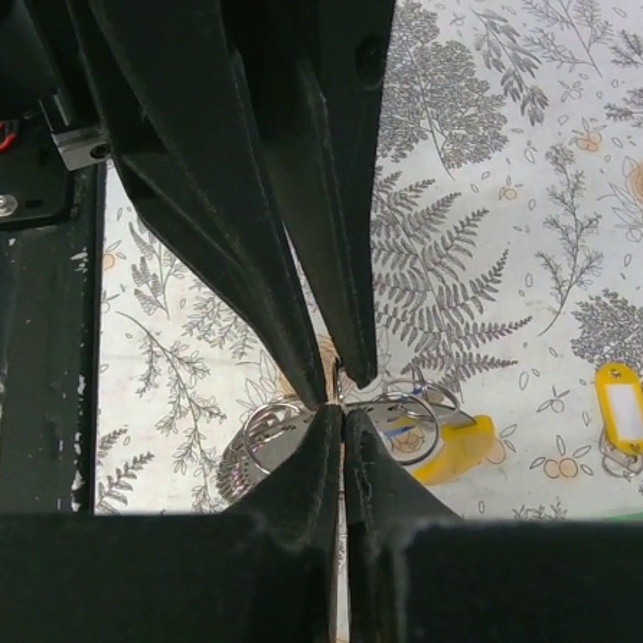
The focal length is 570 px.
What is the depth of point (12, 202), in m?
0.323
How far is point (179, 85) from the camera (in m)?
0.096
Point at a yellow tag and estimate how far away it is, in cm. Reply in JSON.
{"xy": [624, 411], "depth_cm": 27.8}
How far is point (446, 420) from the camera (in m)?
0.272
